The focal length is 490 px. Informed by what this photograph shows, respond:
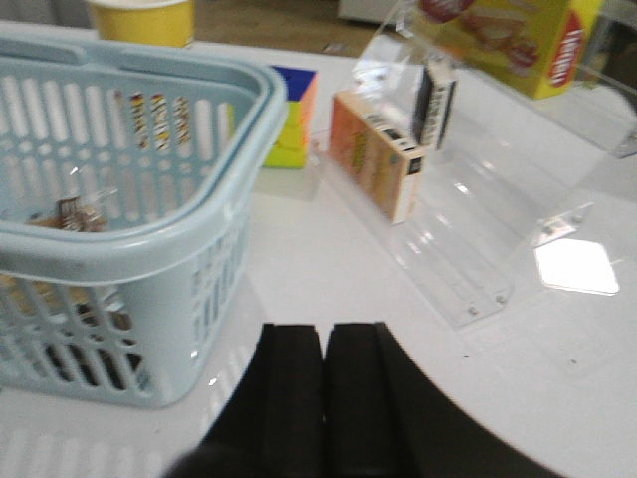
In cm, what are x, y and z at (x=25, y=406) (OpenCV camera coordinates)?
(-21.0, 13.0, 35.8)

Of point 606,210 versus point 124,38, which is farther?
point 606,210

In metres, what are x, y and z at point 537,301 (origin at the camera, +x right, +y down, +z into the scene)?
(0.205, 0.068, 0.454)

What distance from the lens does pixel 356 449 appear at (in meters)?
0.08

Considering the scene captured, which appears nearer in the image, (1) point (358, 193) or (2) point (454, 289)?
(2) point (454, 289)

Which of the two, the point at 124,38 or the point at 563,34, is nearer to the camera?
the point at 563,34

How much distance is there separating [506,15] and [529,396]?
32.1 cm

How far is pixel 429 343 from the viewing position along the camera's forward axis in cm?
41.2

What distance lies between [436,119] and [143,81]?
0.884ft

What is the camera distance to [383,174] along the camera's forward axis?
512 mm

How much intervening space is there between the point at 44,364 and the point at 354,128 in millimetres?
372

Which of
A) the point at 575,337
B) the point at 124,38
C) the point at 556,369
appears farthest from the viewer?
the point at 124,38

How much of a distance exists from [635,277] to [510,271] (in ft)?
0.40

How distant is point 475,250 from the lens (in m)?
0.50

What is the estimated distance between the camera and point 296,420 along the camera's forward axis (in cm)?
8.0

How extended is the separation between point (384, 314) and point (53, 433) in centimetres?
26.8

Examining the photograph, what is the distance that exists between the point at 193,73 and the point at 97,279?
21.9 cm

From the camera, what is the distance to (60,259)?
21.4 cm

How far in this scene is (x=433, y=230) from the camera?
1.725ft

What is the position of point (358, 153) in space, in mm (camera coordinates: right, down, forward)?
(49, -83, 550)

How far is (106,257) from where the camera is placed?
21.5cm

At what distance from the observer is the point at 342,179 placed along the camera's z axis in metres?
0.59

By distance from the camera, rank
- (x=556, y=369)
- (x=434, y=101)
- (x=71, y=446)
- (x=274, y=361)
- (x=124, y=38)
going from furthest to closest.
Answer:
(x=124, y=38) > (x=434, y=101) > (x=556, y=369) > (x=71, y=446) > (x=274, y=361)
